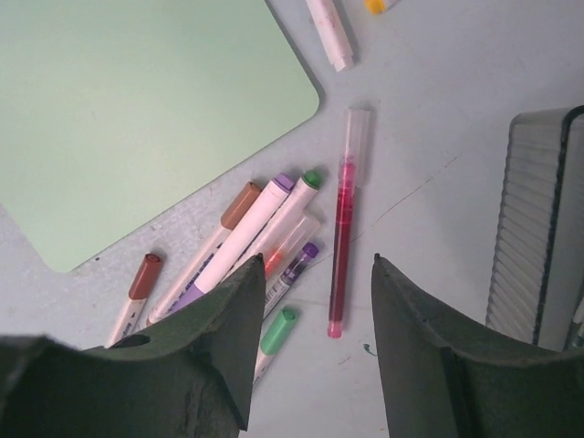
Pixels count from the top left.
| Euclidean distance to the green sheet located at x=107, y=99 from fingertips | 18 centimetres |
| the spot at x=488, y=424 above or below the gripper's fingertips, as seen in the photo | below |
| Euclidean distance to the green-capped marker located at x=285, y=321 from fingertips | 11 centimetres |
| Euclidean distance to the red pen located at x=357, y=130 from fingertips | 10 centimetres |
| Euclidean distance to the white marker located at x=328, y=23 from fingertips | 13 centimetres |
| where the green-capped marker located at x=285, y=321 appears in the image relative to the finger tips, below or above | below |
